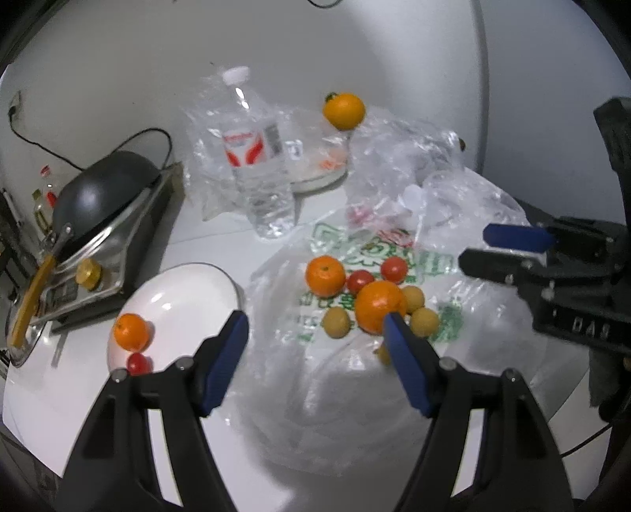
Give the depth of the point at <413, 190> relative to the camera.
About 0.259 m from the camera.
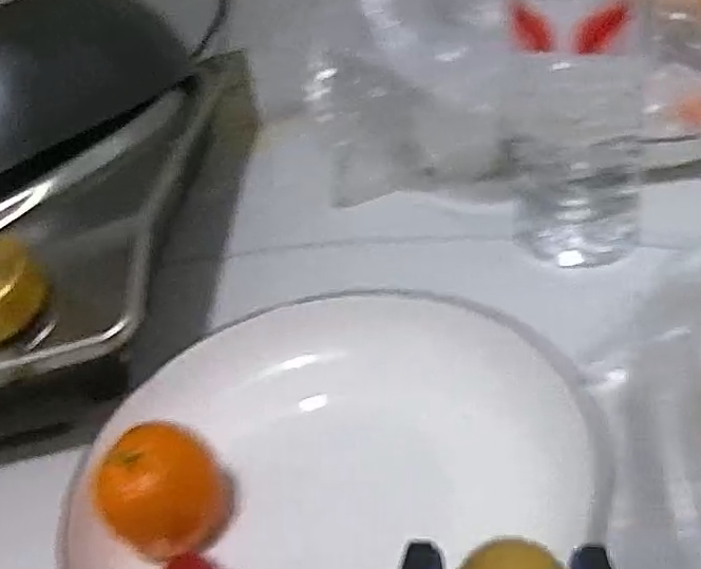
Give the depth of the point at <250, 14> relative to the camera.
About 0.578 m from the camera.
